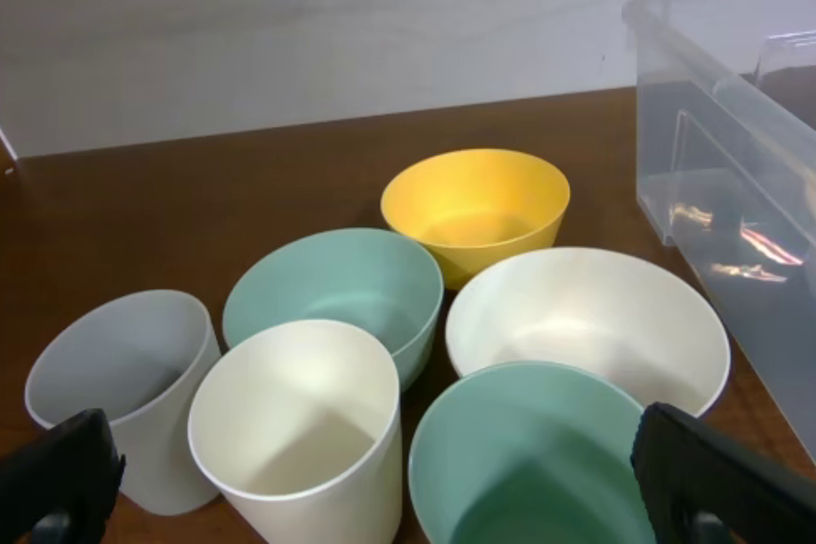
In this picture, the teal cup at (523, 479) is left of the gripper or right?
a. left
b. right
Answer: b
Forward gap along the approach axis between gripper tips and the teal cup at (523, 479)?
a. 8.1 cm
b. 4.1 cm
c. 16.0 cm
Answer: a
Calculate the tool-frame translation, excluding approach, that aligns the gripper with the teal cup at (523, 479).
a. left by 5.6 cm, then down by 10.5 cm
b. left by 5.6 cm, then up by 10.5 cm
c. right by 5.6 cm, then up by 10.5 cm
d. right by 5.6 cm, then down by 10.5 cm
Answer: d
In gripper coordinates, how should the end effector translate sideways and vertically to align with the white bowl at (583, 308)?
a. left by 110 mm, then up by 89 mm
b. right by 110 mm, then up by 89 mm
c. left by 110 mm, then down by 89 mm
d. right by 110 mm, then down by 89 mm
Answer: d
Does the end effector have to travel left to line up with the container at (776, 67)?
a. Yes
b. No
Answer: b
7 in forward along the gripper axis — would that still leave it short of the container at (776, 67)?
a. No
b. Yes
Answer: b
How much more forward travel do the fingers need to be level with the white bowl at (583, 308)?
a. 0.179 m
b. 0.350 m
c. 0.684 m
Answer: a
